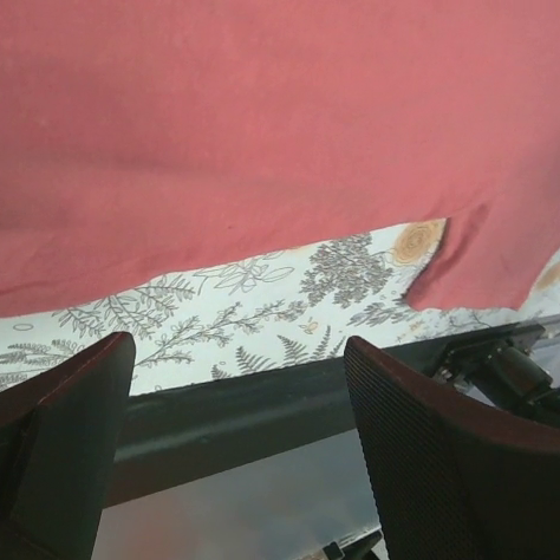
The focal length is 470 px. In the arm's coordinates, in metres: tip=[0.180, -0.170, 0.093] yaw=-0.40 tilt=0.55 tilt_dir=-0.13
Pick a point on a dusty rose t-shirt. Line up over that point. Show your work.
Dusty rose t-shirt: at (71, 150)
Where the gripper would land: (146, 227)
Gap right in the image ~ -0.023 m
Gap up in the image ~ 0.041 m
Image right, in the arm's axes = (cos(yaw), sin(yaw)) = (cos(-0.40), sin(-0.40)) = (0.921, -0.389)
Image up, in the arm's axes = (-sin(yaw), cos(yaw)) = (0.389, 0.921)
Move = gap right * image right + gap up * image up = -0.023 * (0.921, -0.389) + 0.041 * (0.389, 0.921) = (-0.005, 0.047) m
New position = tip + move = (0.180, -0.170) + (-0.005, 0.047) = (0.175, -0.123) m
Length of the move = sqrt((-0.005)**2 + 0.047**2) = 0.047 m
Lined up before the move (within 0.02 m)? 0.047 >= 0.02, so no
